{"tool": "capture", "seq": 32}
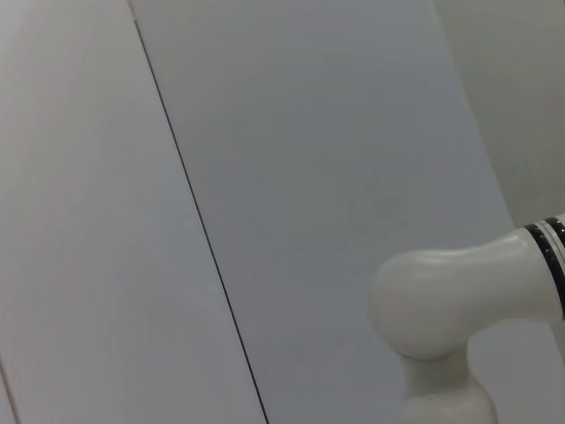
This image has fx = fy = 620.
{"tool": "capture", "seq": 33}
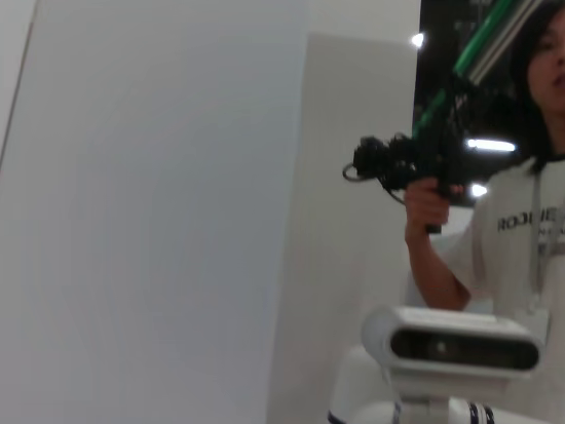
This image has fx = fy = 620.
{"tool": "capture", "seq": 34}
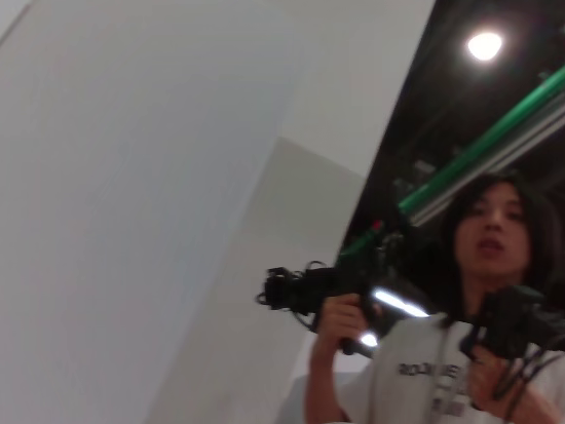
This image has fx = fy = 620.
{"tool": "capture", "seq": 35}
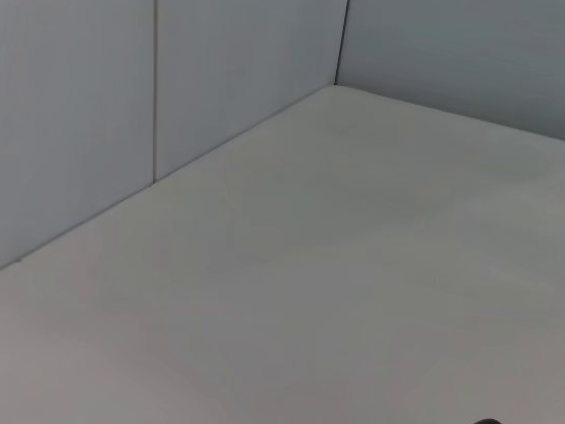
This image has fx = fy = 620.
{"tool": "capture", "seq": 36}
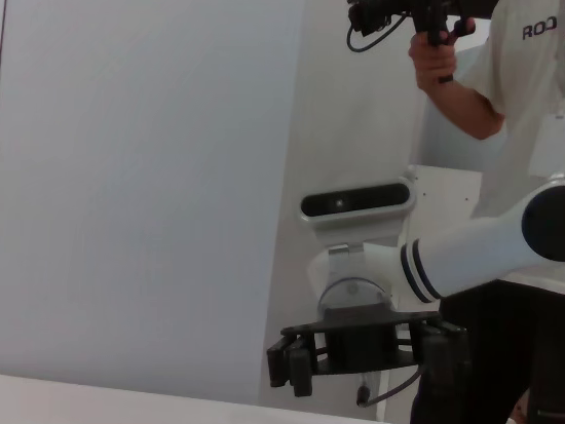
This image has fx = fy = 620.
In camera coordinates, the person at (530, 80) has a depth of 986 mm.
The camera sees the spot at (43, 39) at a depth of 763 mm.
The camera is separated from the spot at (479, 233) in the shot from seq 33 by 1149 mm.
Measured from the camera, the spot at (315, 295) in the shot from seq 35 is 405 mm away.
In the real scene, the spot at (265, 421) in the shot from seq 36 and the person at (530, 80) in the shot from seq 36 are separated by 652 mm, point to point.
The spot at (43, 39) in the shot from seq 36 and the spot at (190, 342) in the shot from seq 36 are 426 mm apart.
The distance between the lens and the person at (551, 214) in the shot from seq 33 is 1036 mm.
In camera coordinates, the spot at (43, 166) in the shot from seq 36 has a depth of 783 mm.
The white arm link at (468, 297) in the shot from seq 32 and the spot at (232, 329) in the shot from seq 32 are 390 mm apart.
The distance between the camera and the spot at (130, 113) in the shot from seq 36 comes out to 791 mm.
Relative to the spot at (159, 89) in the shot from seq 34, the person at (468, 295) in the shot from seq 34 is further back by 347 mm.
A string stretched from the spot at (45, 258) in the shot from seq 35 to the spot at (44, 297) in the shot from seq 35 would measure 38 mm.
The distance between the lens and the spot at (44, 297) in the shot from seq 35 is 370 mm.
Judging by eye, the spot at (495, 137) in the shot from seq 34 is 2732 mm from the camera.
